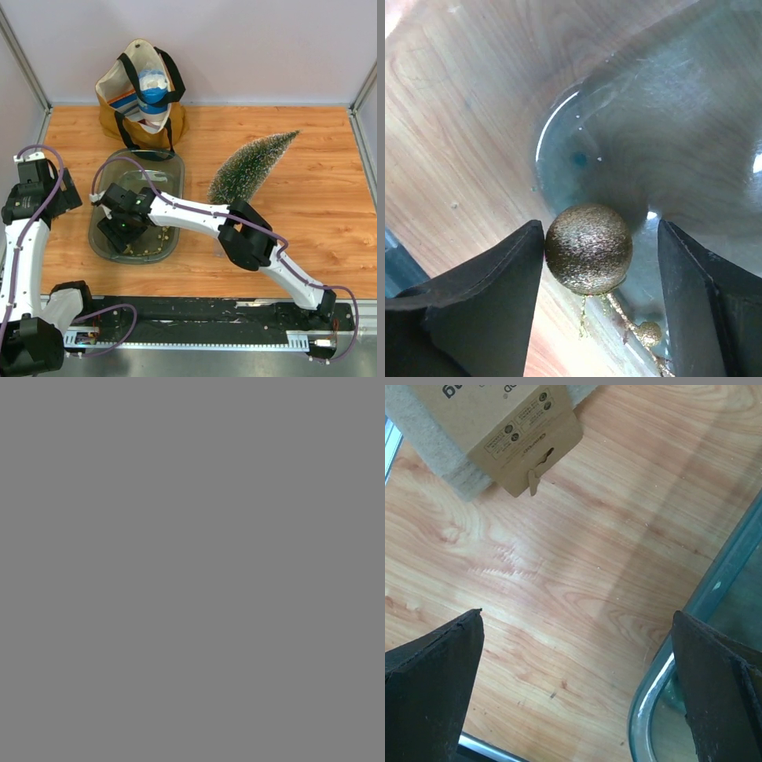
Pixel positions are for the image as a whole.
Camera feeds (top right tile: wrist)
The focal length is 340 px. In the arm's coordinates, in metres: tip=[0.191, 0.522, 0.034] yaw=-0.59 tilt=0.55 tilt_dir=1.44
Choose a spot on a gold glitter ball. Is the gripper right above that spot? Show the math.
Gold glitter ball: at (588, 247)
Spot straight below the gripper: (586, 227)
Error right in the picture ≈ 0.006 m
Error up in the picture ≈ 0.002 m
Picture right, in the arm's axes = (cos(yaw), sin(yaw)) = (cos(-0.59), sin(-0.59)) = (0.831, -0.556)
Picture up, in the arm's axes = (-sin(yaw), cos(yaw)) = (0.556, 0.831)
Move = error right * picture right + error up * picture up = 0.006 * (0.831, -0.556) + 0.002 * (0.556, 0.831) = (0.006, -0.002) m
Target = tip + move = (0.191, 0.522) + (0.006, -0.002) = (0.197, 0.520) m
Length of the move = sqrt(0.006^2 + (-0.002)^2) = 0.006 m
Lined up (within 0.02 m)? 0.006 < 0.02, so yes
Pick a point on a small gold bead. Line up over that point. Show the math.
Small gold bead: at (650, 332)
Spot straight below the gripper: (586, 227)
Error right in the picture ≈ 0.030 m
Error up in the picture ≈ -0.066 m
Picture right, in the arm's axes = (cos(yaw), sin(yaw)) = (cos(-0.59), sin(-0.59)) = (0.831, -0.556)
Picture up, in the arm's axes = (-sin(yaw), cos(yaw)) = (0.556, 0.831)
Move = error right * picture right + error up * picture up = 0.030 * (0.831, -0.556) + (-0.066) * (0.556, 0.831) = (-0.012, -0.072) m
Target = tip + move = (0.191, 0.522) + (-0.012, -0.072) = (0.179, 0.450) m
Length of the move = sqrt((-0.012)^2 + (-0.072)^2) = 0.073 m
Lined up before moving (within 0.02 m)? 0.073 >= 0.02, so no
